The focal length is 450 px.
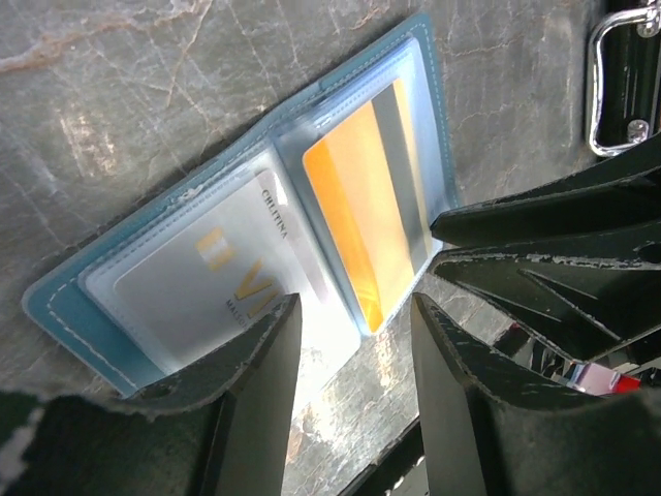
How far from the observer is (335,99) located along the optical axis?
142 millimetres

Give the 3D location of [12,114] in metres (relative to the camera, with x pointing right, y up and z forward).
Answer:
(-0.065, 0.028, 0.097)

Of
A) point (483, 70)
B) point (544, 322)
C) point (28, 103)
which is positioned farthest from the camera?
point (483, 70)

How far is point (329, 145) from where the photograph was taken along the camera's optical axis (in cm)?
14.1

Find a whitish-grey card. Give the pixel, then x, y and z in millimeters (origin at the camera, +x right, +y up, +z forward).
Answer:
[195, 279], at (-37, -9, 125)

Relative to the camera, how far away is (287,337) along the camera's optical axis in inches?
4.68

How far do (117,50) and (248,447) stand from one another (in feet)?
0.301

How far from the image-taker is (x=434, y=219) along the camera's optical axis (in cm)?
20.1

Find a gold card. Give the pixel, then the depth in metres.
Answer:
[355,207], 0.157 metres

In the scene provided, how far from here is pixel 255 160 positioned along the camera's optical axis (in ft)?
0.433

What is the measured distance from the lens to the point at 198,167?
0.418 ft

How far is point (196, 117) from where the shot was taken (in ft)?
0.404

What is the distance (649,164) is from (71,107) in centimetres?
18.9

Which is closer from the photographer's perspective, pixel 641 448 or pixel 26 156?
pixel 641 448

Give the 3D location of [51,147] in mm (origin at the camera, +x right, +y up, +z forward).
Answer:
(-62, 22, 103)

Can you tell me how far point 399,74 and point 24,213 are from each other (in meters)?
0.119

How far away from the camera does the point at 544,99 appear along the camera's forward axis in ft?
0.874

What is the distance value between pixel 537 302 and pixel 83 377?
164mm

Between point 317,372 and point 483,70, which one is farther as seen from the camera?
point 483,70
